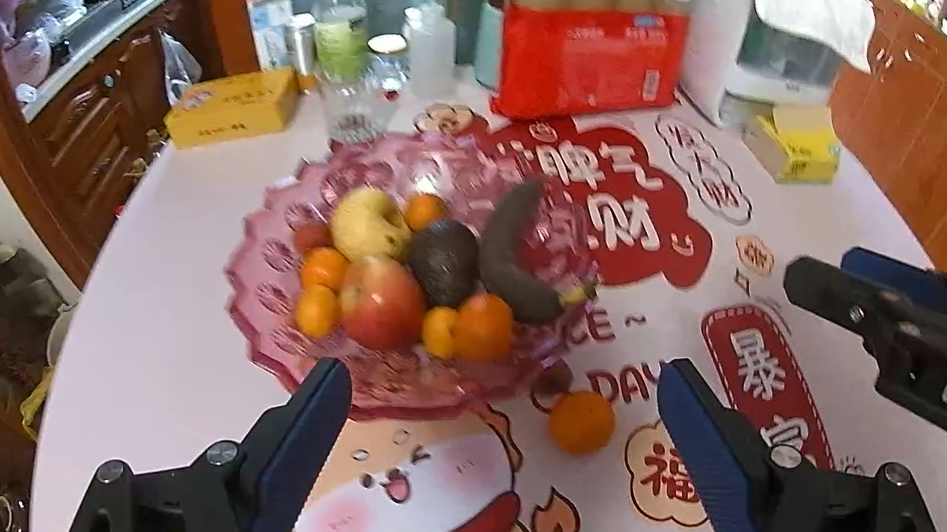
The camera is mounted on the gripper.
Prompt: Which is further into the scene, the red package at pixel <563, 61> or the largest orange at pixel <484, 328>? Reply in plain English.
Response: Of the red package at pixel <563, 61> and the largest orange at pixel <484, 328>, the more remote from the camera is the red package.

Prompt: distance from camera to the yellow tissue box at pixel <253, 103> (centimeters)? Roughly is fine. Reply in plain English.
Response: From the lens, the yellow tissue box at pixel <253, 103> is about 47 cm away.

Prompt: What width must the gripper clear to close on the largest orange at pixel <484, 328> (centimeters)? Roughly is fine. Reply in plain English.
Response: From the image, the width of the largest orange at pixel <484, 328> is estimated at 4 cm.

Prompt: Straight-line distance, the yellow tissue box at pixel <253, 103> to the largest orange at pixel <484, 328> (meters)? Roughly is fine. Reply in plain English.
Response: In the real scene, the yellow tissue box at pixel <253, 103> and the largest orange at pixel <484, 328> are separated by 0.43 m, point to point.

